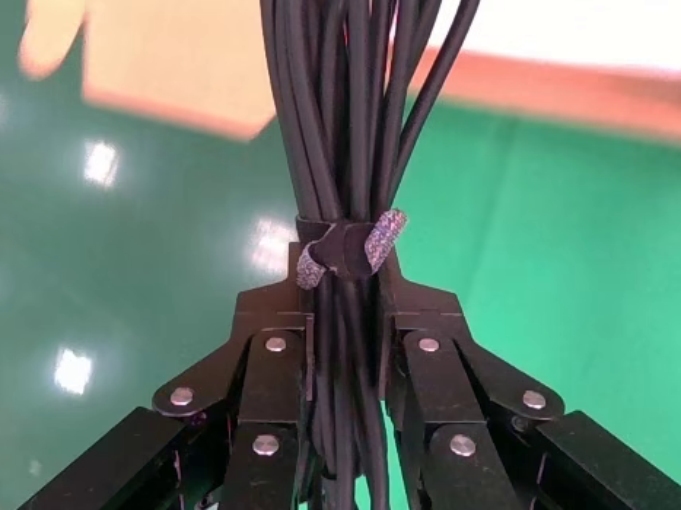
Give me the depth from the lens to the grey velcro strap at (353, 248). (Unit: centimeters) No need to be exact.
about 14 centimeters
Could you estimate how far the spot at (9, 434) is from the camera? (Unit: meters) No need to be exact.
about 0.57 meters
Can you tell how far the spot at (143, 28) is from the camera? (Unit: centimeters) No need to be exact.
about 35 centimeters
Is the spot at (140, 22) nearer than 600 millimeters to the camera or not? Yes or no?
yes
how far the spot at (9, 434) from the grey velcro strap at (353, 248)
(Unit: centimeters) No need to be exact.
about 56 centimeters
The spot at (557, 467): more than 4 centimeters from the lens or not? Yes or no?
yes
